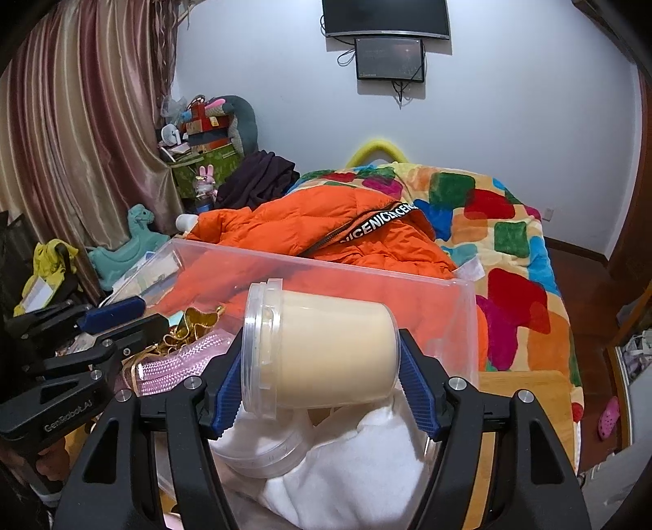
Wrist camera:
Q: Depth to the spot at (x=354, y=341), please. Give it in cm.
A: 10 centimeters
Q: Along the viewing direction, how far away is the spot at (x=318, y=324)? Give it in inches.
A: 4 inches
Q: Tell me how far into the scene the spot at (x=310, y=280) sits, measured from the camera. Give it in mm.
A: 171 millimeters
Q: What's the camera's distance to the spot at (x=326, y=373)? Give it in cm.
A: 9 centimeters
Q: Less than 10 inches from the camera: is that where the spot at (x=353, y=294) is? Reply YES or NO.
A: YES
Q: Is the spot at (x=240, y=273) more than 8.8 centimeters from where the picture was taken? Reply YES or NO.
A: YES
